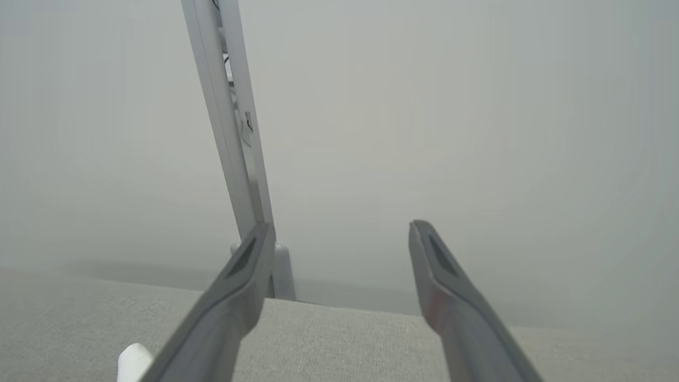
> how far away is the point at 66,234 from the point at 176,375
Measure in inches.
34.1 inches.
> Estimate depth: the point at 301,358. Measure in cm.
32.7 centimetres.
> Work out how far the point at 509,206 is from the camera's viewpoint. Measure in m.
0.512 metres.
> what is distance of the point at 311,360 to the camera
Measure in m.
0.325 metres.
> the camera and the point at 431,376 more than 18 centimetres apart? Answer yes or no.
Yes.
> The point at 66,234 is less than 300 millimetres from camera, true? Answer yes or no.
No.
